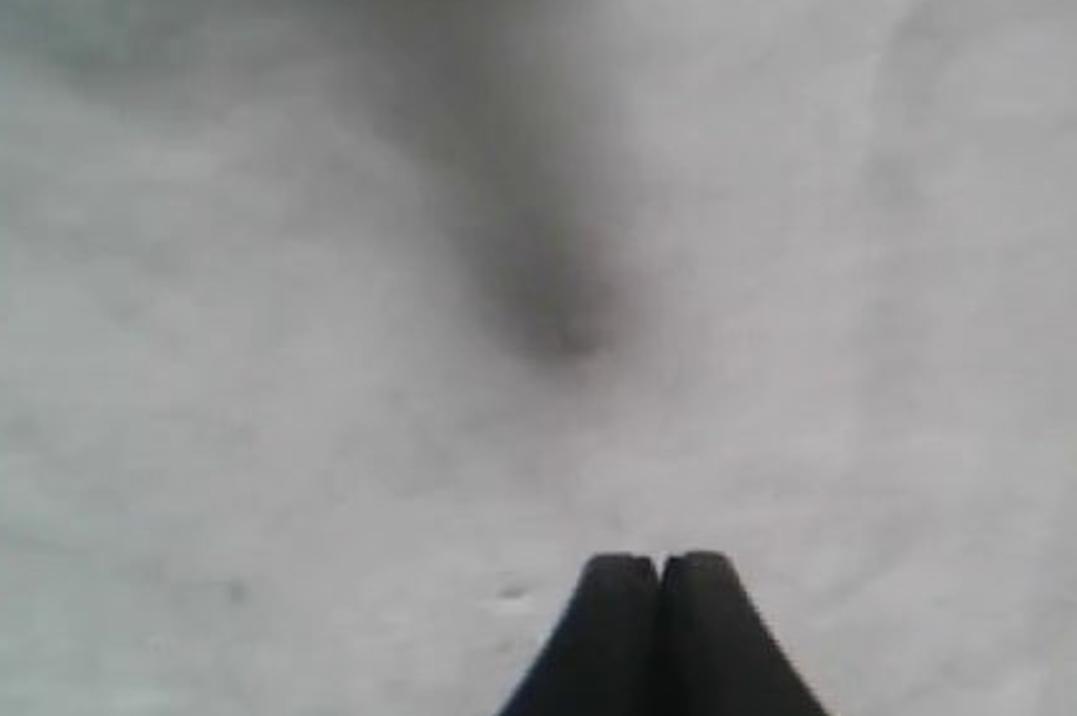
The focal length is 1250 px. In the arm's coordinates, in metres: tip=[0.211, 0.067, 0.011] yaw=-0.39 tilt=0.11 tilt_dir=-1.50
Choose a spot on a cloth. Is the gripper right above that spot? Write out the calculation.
Cloth: at (892, 171)
Spot straight below the gripper: (637, 504)
Offset right in the picture ≈ 0.025 m
Offset up in the picture ≈ 0.038 m
Picture right, in the arm's axes = (cos(yaw), sin(yaw)) = (cos(-0.39), sin(-0.39)) = (0.925, -0.380)
Picture up, in the arm's axes = (-sin(yaw), cos(yaw)) = (0.380, 0.925)
Move = offset right × picture right + offset up × picture up = 0.025 × (0.925, -0.380) + 0.038 × (0.380, 0.925) = (0.038, 0.026) m
Target = tip + move = (0.211, 0.067) + (0.038, 0.026) = (0.249, 0.093) m
Distance to move = √(0.038² + 0.026²) = 0.046 m
Lined up (within 0.02 m)? 0.046 ≥ 0.02, so no
